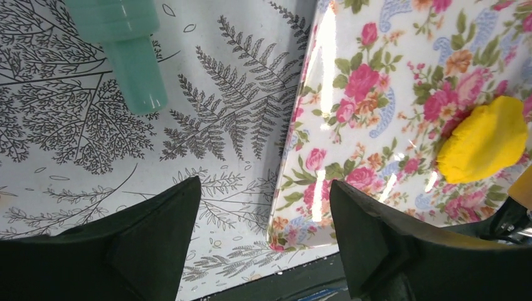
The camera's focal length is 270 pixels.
Q: What's the approach distance from the fingertips to the green tube near (x=128, y=53) (centimetres)? Roughly is fine. Return JSON.
A: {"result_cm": 2}
Q: How far is the green tube near (x=128, y=53) displaced sideways from the gripper fingers (centimetres)? Roughly is fine. Return JSON. Positive means right.
A: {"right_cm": -6}
